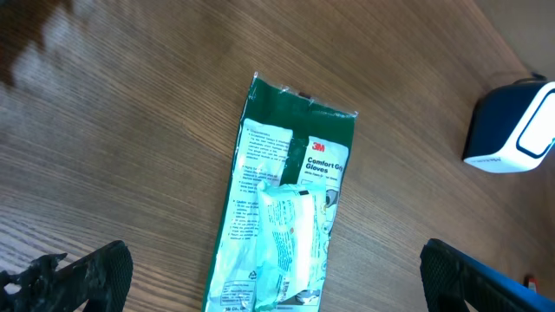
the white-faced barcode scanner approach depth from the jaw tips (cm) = 26.2
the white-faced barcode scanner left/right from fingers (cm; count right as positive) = +29.9
